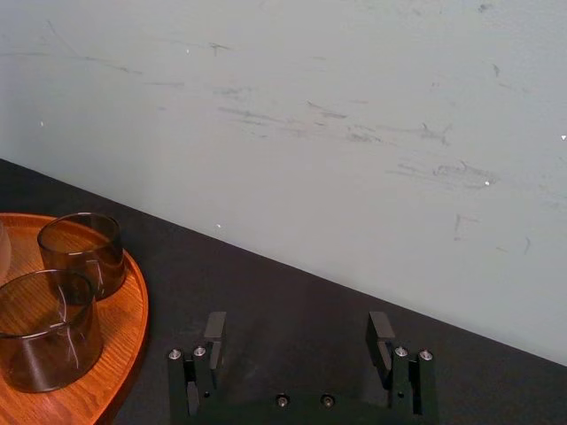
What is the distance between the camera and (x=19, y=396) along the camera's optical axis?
0.244 metres

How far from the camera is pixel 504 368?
34.8 centimetres

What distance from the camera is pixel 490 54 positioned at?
0.286m

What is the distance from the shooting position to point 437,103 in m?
0.315

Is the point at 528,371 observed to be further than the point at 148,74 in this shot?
No

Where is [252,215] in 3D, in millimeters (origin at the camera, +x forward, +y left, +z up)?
(437, 42, 3)

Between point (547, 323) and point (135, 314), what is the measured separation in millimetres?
418

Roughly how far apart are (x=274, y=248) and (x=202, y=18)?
0.270 m

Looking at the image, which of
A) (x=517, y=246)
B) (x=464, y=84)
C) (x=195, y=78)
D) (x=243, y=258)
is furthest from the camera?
(x=243, y=258)

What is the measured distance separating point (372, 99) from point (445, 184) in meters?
0.110

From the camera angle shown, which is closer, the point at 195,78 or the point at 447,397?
the point at 447,397

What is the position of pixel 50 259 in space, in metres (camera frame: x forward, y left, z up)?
(0.301, 0.205, -0.037)

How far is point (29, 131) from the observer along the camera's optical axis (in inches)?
20.39

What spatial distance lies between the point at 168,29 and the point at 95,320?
304 mm

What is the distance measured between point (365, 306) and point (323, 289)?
0.051 metres

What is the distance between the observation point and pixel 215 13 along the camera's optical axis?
0.351 m

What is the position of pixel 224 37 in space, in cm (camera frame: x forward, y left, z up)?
(35.7, 6.3, 18.6)

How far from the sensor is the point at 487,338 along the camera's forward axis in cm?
38.1

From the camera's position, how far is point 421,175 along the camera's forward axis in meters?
0.346

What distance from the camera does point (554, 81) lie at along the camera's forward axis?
0.915 feet

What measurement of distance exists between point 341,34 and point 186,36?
16.8 centimetres

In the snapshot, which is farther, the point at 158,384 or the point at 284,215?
the point at 284,215

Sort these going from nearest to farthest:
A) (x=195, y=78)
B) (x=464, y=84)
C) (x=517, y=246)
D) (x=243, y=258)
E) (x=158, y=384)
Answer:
(x=158, y=384) < (x=464, y=84) < (x=517, y=246) < (x=195, y=78) < (x=243, y=258)
